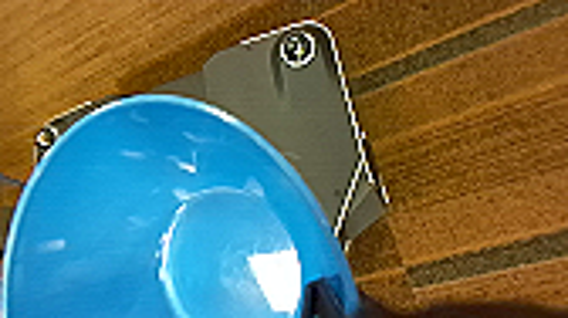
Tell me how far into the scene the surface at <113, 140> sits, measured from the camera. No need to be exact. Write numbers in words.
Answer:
Fifteen centimetres
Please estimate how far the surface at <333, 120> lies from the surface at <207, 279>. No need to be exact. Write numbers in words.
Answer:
Thirty-one centimetres
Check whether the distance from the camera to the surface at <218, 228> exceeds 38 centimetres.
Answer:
No
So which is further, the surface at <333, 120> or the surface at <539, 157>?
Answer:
The surface at <539, 157>
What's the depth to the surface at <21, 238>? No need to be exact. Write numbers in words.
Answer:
Fifteen centimetres
